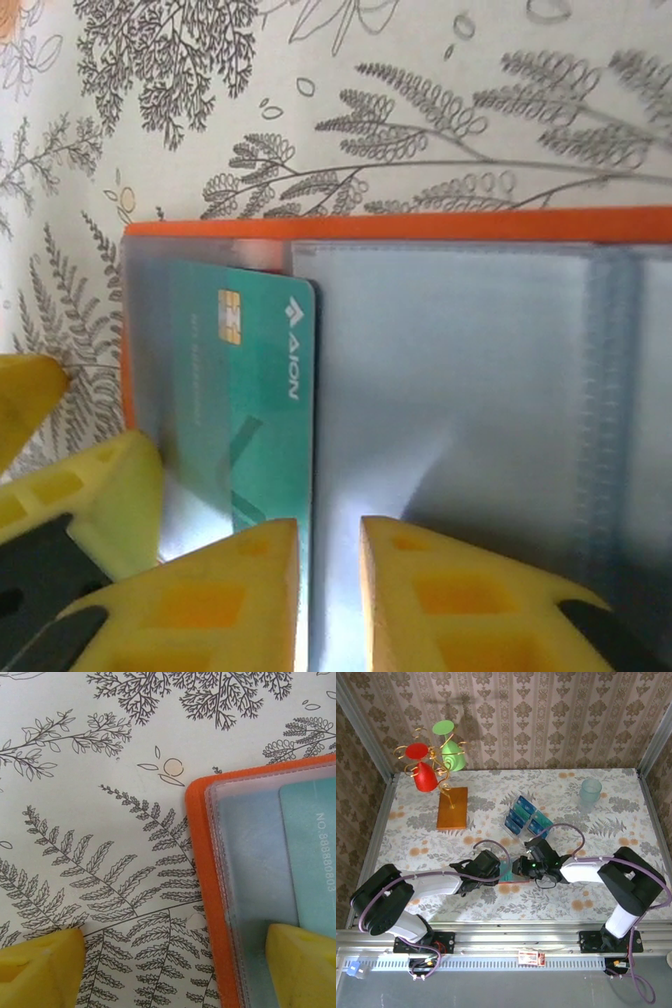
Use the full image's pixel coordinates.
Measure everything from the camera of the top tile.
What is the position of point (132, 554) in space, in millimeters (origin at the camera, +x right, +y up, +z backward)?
(-47, -51, -126)

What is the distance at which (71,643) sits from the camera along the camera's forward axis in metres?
0.057

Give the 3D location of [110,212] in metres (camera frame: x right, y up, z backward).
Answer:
(-0.069, 0.038, -0.164)

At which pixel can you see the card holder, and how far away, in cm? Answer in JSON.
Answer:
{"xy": [502, 225], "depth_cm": 8.3}

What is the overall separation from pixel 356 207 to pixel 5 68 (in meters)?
0.177

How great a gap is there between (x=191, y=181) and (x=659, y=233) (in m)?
0.106

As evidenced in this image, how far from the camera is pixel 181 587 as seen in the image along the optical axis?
2.75 inches

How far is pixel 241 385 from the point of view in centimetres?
12.1

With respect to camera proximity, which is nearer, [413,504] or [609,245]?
[609,245]

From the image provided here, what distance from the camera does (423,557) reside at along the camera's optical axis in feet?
0.245

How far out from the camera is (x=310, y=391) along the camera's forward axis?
0.108m

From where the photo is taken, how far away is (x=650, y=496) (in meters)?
0.073

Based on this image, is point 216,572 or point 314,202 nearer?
point 216,572

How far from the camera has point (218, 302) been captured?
123mm

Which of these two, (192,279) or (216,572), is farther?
(192,279)

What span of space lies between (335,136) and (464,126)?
0.090 feet

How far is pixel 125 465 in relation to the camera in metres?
0.132

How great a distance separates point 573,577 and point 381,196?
70 mm
